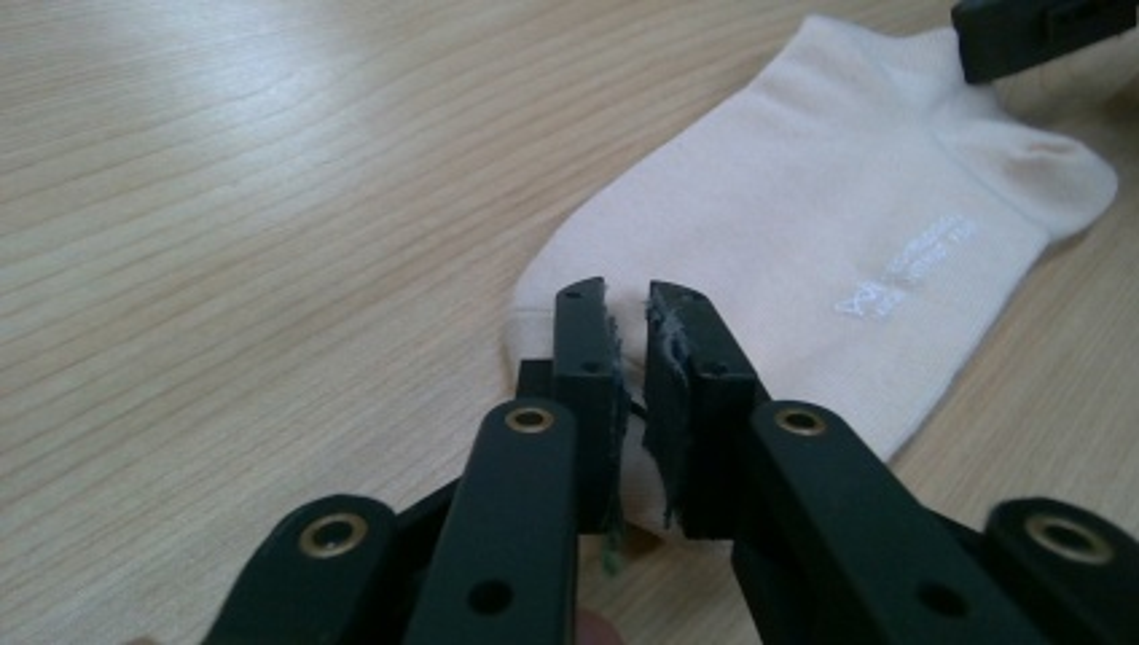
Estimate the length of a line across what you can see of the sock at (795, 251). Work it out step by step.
Real size ≈ 8.0 cm
Edges: (668, 142), (949, 384)
Apparent size = sqrt((949 - 668)^2 + (384 - 142)^2) = 371 px
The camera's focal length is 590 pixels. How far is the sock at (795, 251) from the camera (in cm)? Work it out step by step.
Distance from the camera = focal length * real size / apparent size = 590 * 8.0 / 371 = 12.7 cm
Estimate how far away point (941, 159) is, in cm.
15.9
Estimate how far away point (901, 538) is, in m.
0.053
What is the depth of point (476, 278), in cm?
12.7
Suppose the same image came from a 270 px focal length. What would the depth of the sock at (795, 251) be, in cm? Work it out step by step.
Distance from the camera = focal length * real size / apparent size = 270 * 8.0 / 371 = 5.8 cm
